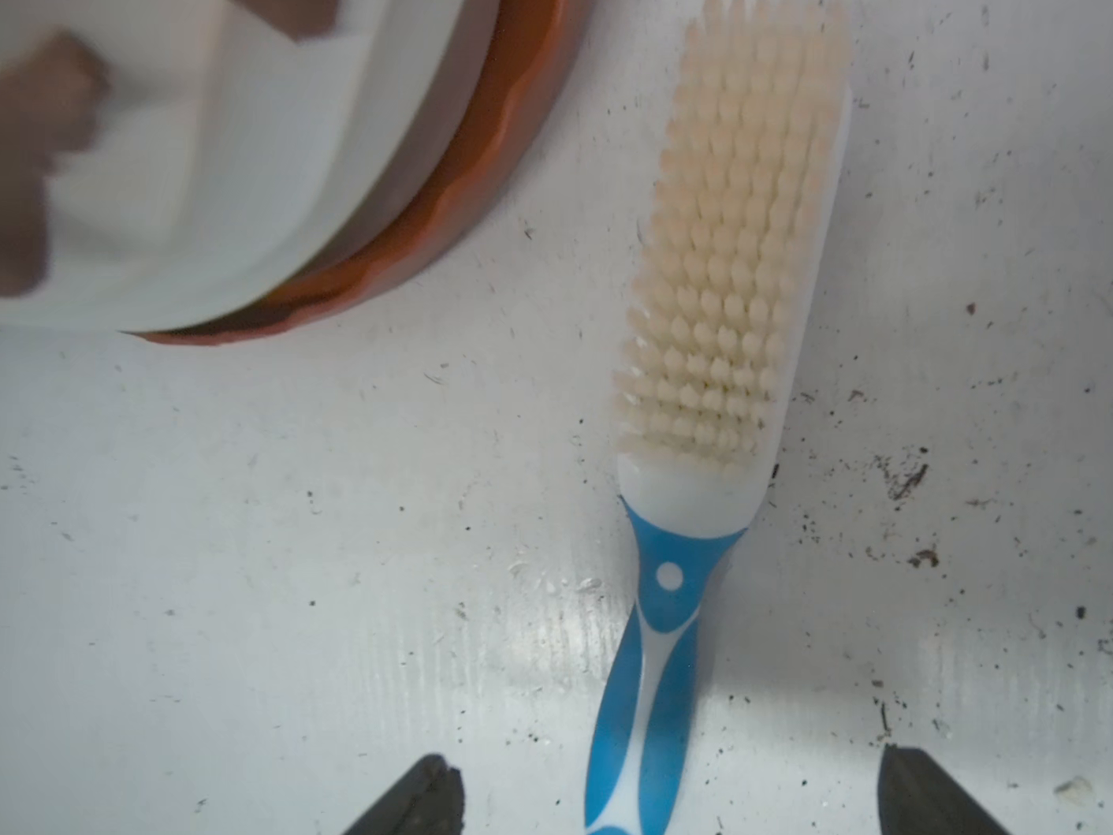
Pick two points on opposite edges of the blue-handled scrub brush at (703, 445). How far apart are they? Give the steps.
Real size: about 3.4 cm
Opposite edges: (617, 427), (775, 461)
Size in the image = sqrt((775 - 617)^2 + (461 - 427)^2) = 162 px
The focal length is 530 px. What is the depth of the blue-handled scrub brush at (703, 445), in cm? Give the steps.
Distance from the camera = focal length * real size / size in the image = 530 * 3.4 / 162 = 11.1 cm
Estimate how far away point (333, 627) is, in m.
0.155
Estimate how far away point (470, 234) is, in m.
0.133
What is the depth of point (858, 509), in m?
0.120
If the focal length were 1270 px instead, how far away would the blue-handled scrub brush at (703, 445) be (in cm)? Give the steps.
Distance from the camera = focal length * real size / size in the image = 1270 * 3.4 / 162 = 26.7 cm
